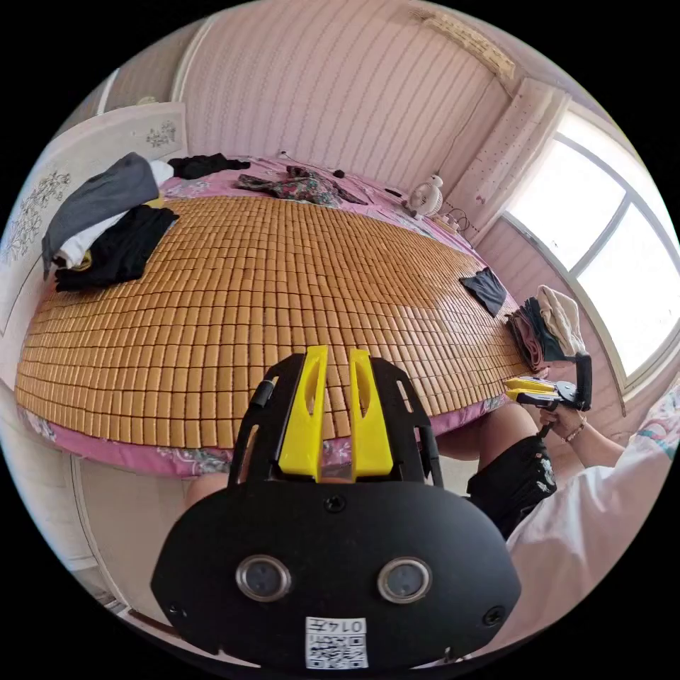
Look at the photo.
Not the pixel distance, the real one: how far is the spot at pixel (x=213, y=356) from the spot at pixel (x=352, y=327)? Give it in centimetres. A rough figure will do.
about 30 cm
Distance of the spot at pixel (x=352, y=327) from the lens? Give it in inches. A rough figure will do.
about 18 in
